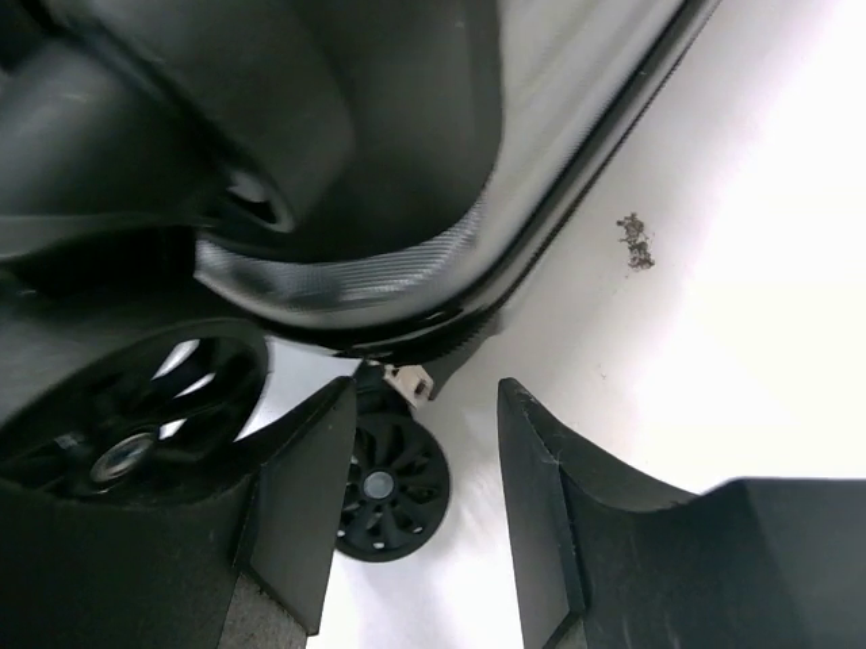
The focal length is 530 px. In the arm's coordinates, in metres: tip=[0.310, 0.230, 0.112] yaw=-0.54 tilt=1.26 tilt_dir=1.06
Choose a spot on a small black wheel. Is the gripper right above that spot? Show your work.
Small black wheel: pixel (390, 491)
Spot straight below the gripper: (460, 449)
Offset right in the image ≈ -0.026 m
Offset up in the image ≈ -0.021 m
Image right, in the arm's axes = (cos(yaw), sin(yaw)) = (cos(-0.54), sin(-0.54)) = (0.858, -0.514)
Image up, in the arm's axes = (-sin(yaw), cos(yaw)) = (0.514, 0.858)
Move = offset right × image right + offset up × image up = -0.026 × (0.858, -0.514) + (-0.021) × (0.514, 0.858) = (-0.033, -0.005) m
New position = tip + move = (0.310, 0.230) + (-0.033, -0.005) = (0.277, 0.225) m
Distance to move = √((-0.033)² + (-0.005)²) = 0.033 m
Lined up (within 0.02 m)? 0.033 ≥ 0.02, so no
